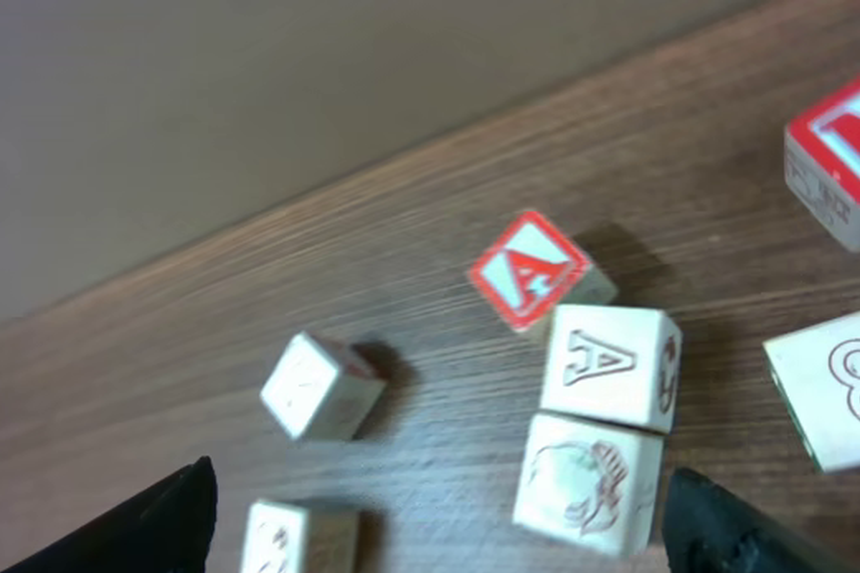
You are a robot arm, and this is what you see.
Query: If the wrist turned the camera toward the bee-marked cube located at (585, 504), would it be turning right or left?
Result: Right
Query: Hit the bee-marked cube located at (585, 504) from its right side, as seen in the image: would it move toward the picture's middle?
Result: Yes
